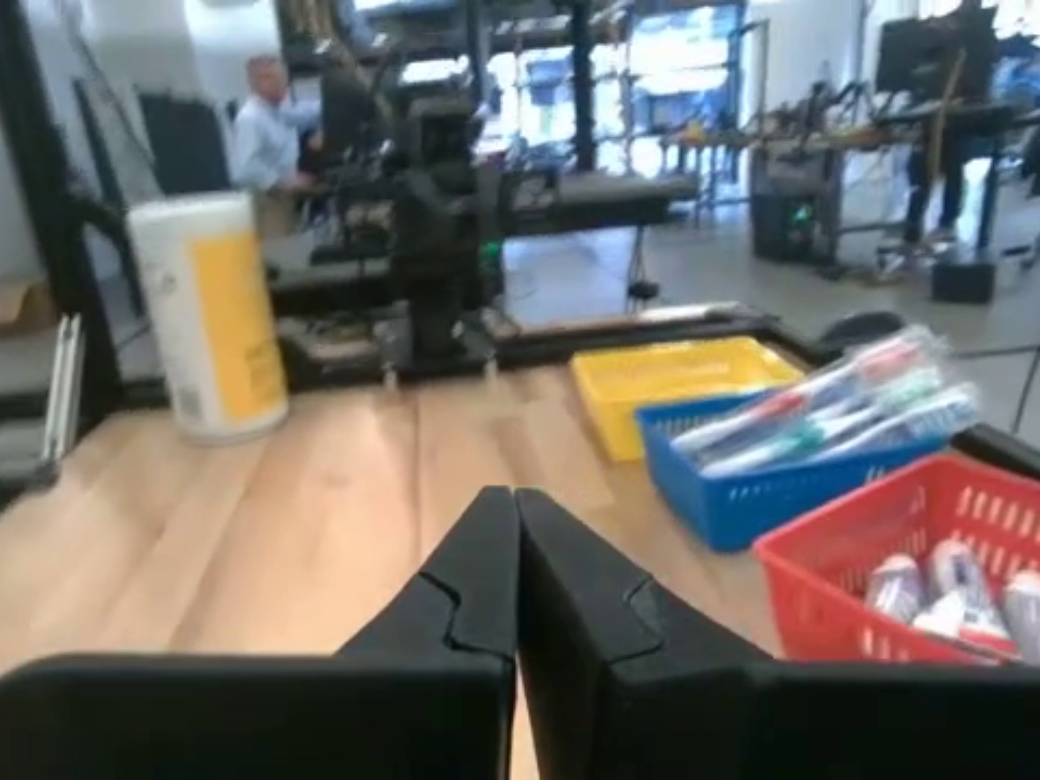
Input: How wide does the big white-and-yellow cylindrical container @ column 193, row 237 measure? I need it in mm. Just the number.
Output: 104
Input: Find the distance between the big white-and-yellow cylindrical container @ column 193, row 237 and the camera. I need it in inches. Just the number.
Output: 23.2
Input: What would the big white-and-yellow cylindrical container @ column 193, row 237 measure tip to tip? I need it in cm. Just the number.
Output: 21.6
